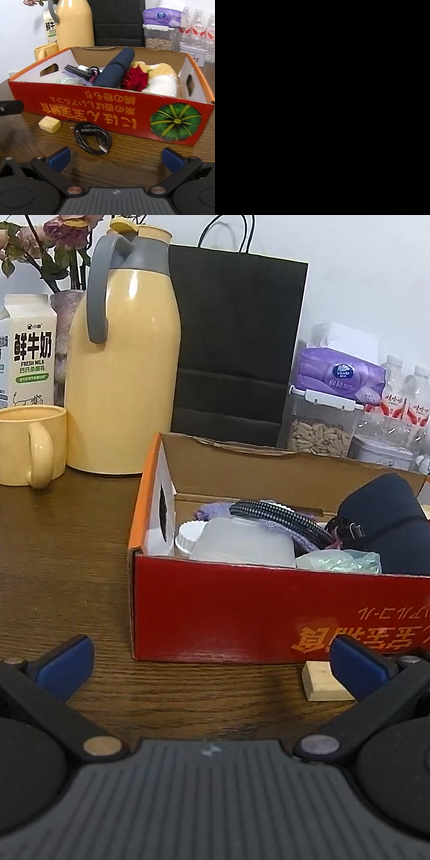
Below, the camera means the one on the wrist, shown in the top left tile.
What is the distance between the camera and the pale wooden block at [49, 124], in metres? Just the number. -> 0.203
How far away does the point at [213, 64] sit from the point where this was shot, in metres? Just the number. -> 0.450
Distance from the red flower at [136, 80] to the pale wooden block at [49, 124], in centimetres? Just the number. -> 14.2
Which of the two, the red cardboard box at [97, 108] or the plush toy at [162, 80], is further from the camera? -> plush toy
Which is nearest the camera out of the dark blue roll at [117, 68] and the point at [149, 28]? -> dark blue roll at [117, 68]
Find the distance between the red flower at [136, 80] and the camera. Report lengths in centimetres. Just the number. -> 19.8
